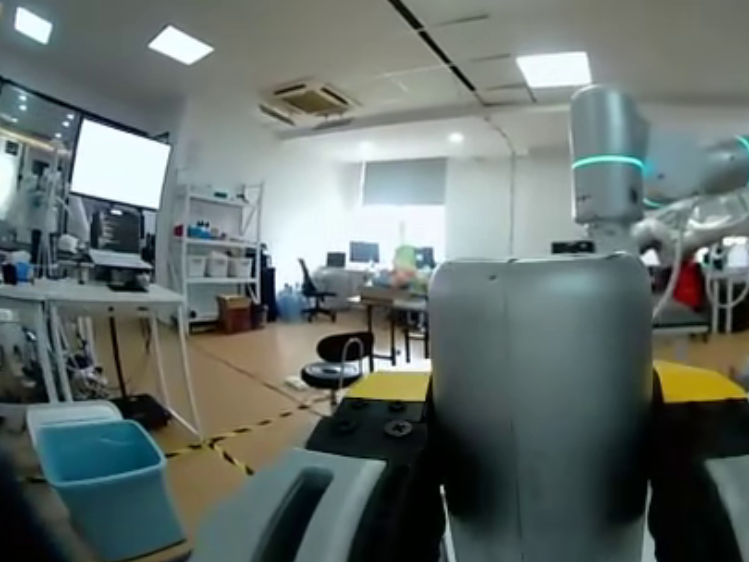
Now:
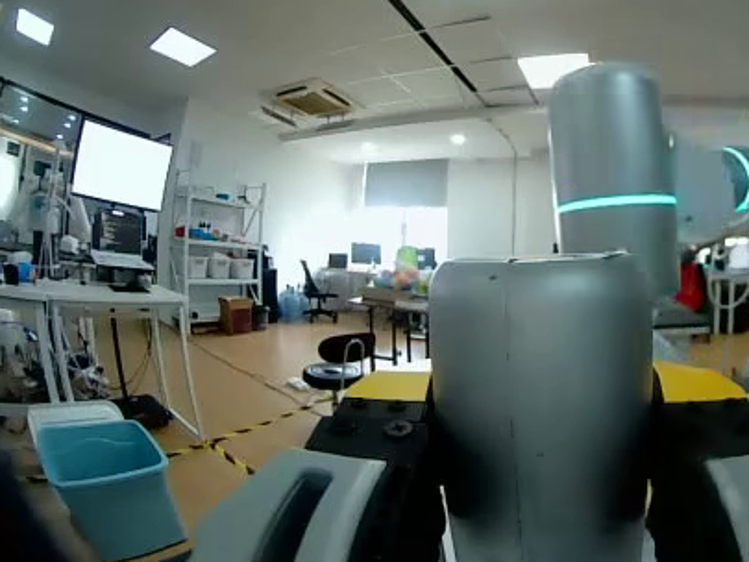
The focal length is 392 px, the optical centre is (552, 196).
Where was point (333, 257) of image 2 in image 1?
[332, 256]
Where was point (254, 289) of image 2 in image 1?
[252, 288]
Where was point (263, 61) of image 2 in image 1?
[261, 60]
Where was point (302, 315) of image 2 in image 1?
[300, 314]
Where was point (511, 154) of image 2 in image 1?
[509, 153]
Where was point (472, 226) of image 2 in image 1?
[470, 225]
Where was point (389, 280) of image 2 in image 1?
[387, 279]
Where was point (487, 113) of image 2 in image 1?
[485, 112]
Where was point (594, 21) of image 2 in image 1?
[593, 20]
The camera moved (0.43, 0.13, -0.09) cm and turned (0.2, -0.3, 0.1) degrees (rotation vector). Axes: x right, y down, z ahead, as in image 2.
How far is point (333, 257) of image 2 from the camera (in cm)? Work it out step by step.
Same point in image 1: (332, 256)
Lens distortion: too large to triangulate
Estimated depth: about 497.4 cm
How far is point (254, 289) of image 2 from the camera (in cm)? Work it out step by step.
Same point in image 1: (252, 288)
Lens distortion: too large to triangulate
Estimated depth: about 370.5 cm
